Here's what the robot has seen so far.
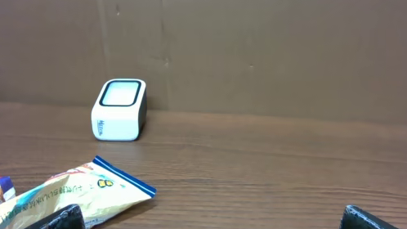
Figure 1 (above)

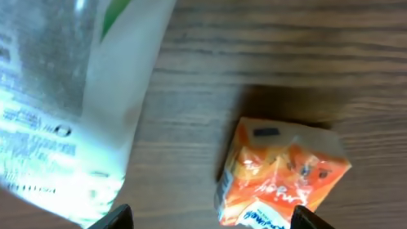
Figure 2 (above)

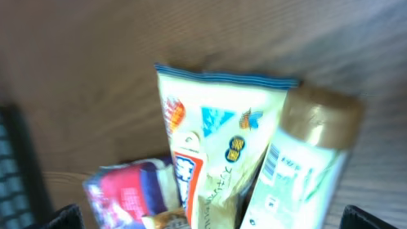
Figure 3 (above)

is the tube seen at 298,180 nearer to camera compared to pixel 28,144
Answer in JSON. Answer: {"estimate": true}
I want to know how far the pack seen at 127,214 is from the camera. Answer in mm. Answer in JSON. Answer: {"estimate_mm": 274}
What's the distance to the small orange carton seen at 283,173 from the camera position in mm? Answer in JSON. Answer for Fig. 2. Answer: {"estimate_mm": 128}
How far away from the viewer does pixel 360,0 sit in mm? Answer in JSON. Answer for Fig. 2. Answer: {"estimate_mm": 96}
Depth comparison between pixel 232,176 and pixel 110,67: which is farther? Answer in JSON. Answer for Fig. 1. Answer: {"estimate": "pixel 110,67"}
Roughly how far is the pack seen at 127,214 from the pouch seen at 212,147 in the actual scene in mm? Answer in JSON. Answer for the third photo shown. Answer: {"estimate_mm": 140}
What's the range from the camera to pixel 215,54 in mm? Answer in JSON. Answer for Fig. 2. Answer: {"estimate_mm": 113}
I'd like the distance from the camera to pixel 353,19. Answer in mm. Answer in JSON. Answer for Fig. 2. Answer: {"estimate_mm": 101}
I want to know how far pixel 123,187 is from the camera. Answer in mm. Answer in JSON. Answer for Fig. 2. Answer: {"estimate_mm": 184}
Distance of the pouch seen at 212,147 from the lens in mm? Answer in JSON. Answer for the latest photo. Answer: {"estimate_mm": 196}
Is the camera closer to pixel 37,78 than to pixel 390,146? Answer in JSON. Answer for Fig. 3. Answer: {"estimate": false}
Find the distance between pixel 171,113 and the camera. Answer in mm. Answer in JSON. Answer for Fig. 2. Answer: {"estimate_mm": 136}
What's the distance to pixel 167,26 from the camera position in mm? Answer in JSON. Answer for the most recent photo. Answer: {"estimate_mm": 275}
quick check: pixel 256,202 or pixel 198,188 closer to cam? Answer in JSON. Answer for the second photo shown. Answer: {"estimate": "pixel 256,202"}
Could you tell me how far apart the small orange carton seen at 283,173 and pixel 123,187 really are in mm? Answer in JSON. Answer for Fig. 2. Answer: {"estimate_mm": 113}
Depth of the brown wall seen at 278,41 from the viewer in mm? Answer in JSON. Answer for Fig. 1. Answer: {"estimate_mm": 559}
